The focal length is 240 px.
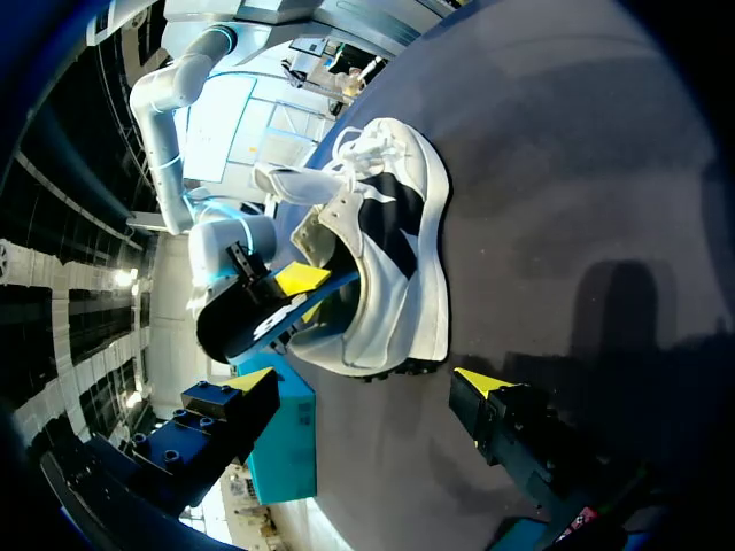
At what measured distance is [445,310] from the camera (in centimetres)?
19.5

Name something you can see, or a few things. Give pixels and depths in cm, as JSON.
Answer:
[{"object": "shoe", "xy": [396, 270], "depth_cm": 18.3}]

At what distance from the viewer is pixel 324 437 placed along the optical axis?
0.38 m

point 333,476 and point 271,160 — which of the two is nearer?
point 333,476

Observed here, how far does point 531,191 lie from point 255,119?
12.190 feet

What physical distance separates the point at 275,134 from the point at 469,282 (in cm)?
385.0

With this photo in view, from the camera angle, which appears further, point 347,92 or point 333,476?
point 347,92

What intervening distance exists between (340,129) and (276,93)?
3336mm

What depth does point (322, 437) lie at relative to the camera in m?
0.39

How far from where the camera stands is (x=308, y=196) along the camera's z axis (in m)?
0.17

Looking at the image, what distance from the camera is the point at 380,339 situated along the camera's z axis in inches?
6.94

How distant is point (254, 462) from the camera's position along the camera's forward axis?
1.115 feet

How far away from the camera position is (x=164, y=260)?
524.0 cm

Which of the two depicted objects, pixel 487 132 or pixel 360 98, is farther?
pixel 360 98

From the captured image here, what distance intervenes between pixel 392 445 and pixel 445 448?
0.08 metres

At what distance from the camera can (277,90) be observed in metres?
2.49

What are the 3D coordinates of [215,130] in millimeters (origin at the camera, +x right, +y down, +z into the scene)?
(-1285, -1294, 1486)

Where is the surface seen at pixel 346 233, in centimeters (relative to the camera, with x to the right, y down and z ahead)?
(-1.4, -3.5, 17.4)
